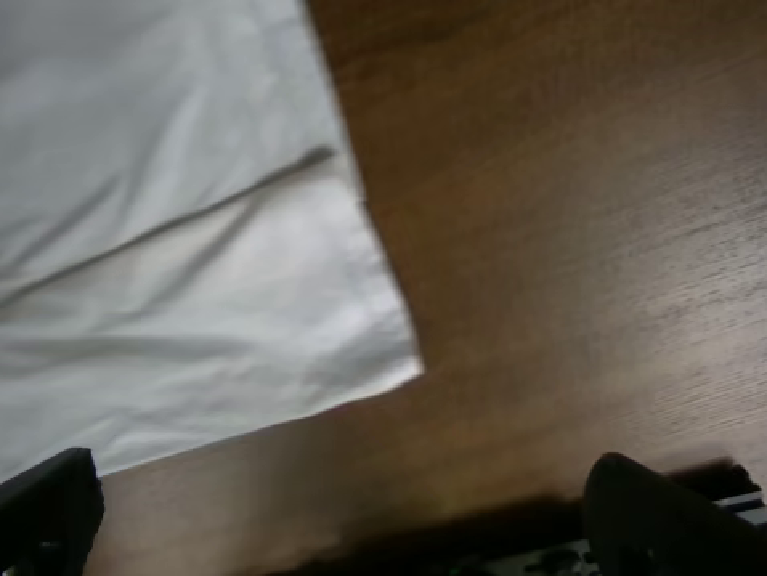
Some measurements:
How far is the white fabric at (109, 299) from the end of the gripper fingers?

About 30.5 cm.

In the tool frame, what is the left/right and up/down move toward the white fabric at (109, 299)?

16.0 cm to the left and 8.4 cm down.

